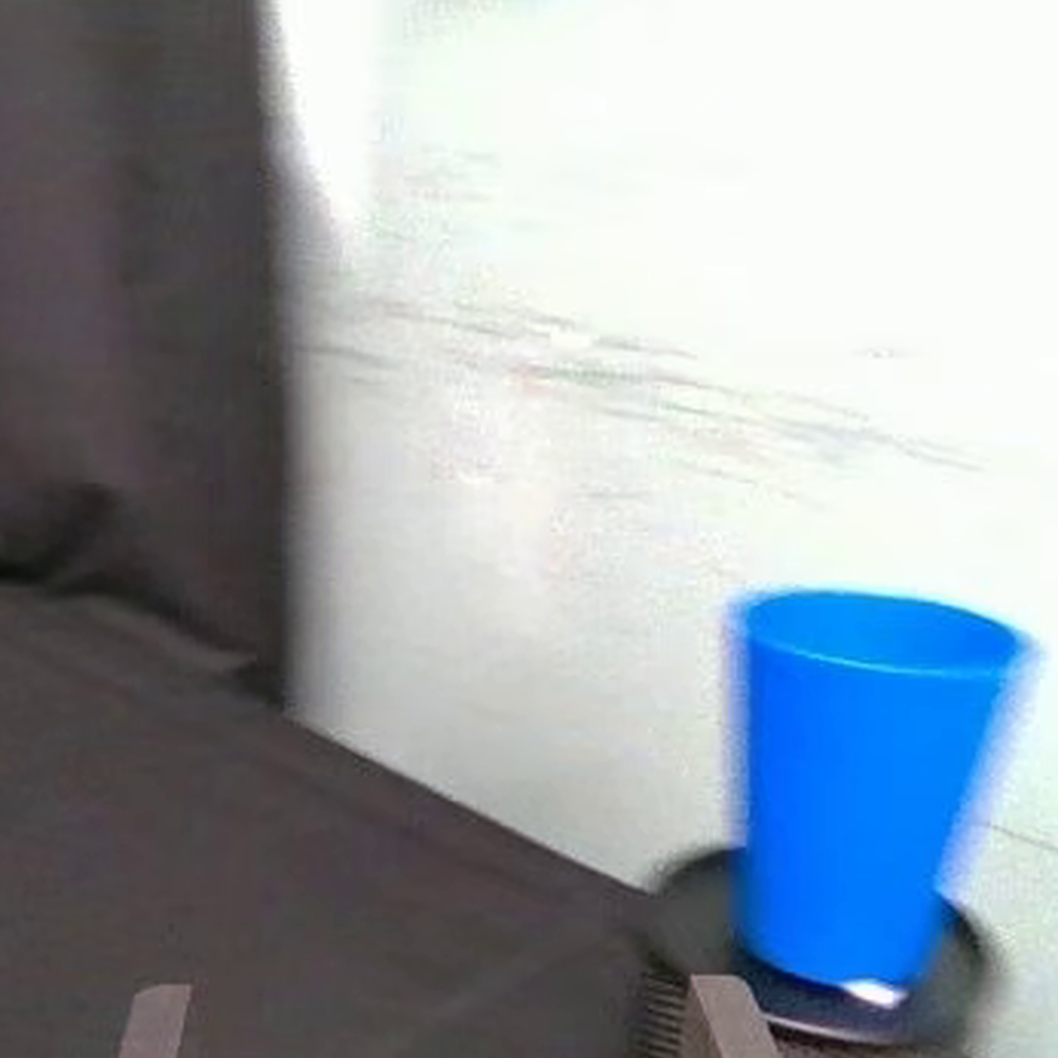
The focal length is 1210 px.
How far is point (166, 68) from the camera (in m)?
0.774
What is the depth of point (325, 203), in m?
0.975
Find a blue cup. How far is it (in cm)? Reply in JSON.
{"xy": [876, 692], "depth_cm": 24.5}
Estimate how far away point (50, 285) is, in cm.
77.2
